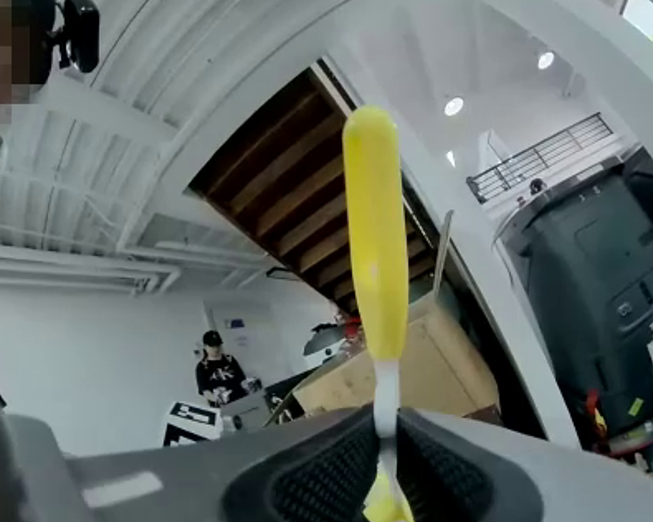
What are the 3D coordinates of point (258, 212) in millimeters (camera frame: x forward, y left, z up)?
(2180, 584, 417)

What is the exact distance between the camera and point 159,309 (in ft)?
8.343

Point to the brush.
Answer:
(376, 237)

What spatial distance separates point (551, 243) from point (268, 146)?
180.1 centimetres

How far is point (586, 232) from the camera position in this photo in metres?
0.537

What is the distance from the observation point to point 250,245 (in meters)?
3.039

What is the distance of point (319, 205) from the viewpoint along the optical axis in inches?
84.41

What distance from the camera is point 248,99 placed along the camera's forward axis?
1.377m

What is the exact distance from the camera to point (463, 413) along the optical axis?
48.9 centimetres

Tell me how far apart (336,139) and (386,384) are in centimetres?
187.5

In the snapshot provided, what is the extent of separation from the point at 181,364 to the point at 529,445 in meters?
2.992

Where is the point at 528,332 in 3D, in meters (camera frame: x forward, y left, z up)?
(0.579, -0.609, -0.215)

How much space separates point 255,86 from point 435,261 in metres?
2.101

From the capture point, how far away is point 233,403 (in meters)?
1.114

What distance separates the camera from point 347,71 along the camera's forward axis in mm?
1126

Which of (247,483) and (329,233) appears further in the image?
(329,233)

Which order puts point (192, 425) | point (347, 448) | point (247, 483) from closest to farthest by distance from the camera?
point (247, 483) < point (347, 448) < point (192, 425)

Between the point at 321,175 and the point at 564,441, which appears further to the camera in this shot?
the point at 321,175
